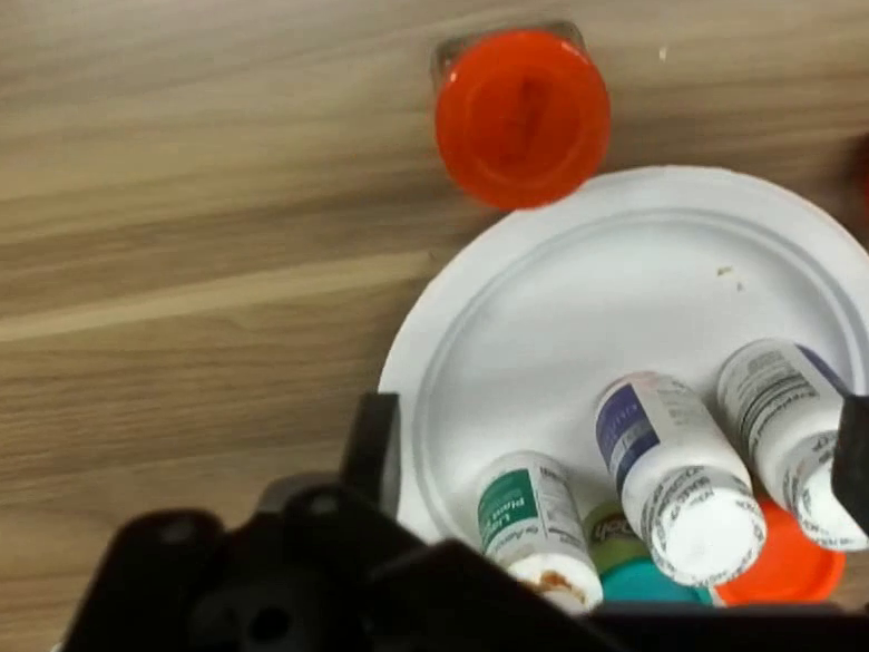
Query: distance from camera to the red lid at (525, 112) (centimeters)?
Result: 19.9cm.
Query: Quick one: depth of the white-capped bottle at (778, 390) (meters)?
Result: 0.304m.
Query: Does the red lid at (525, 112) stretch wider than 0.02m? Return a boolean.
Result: True
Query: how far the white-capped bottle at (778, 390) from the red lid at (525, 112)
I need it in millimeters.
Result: 165mm.
